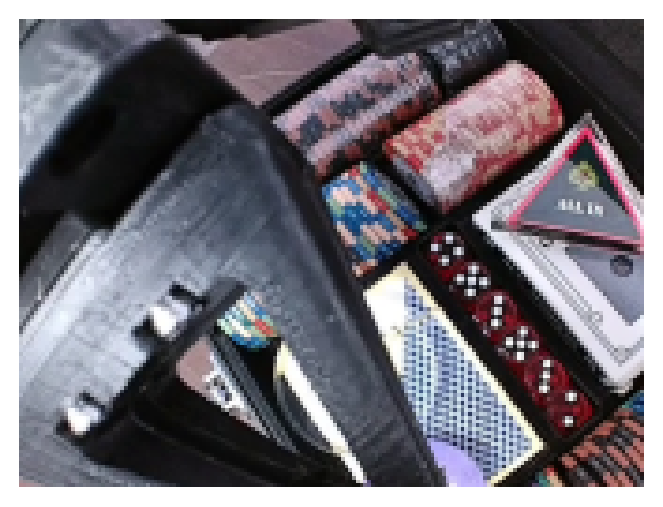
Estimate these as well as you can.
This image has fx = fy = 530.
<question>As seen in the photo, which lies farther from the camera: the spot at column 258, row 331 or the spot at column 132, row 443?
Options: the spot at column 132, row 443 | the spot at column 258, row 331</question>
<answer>the spot at column 258, row 331</answer>
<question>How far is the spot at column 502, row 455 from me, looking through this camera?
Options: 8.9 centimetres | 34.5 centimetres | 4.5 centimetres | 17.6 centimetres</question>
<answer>17.6 centimetres</answer>
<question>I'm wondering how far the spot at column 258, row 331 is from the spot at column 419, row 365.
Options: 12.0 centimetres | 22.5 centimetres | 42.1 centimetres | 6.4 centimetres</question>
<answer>6.4 centimetres</answer>
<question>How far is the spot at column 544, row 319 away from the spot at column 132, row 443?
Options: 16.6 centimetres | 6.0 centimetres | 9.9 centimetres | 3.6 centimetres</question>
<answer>16.6 centimetres</answer>
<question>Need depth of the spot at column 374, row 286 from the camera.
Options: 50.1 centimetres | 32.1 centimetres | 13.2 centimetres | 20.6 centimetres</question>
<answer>20.6 centimetres</answer>
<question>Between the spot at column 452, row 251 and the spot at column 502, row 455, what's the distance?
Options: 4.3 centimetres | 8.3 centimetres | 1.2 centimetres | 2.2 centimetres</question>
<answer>8.3 centimetres</answer>
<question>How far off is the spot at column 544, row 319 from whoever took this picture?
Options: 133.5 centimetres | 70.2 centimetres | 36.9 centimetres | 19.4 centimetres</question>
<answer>19.4 centimetres</answer>
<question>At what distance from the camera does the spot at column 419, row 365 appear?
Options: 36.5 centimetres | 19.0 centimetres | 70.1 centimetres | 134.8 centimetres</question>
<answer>19.0 centimetres</answer>
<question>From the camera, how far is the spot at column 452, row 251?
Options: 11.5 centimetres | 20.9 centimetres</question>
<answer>20.9 centimetres</answer>
